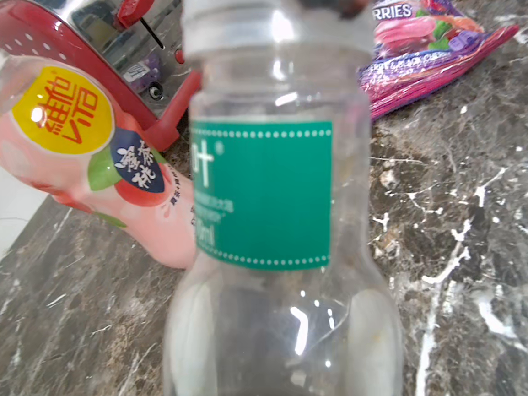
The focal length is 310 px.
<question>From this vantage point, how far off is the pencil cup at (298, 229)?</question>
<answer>I don't see any pencil cup in this image.</answer>
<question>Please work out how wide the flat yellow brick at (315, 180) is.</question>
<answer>There isn't a flat yellow brick in this view.</answer>
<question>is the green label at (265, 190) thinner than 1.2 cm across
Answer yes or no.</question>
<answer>no</answer>
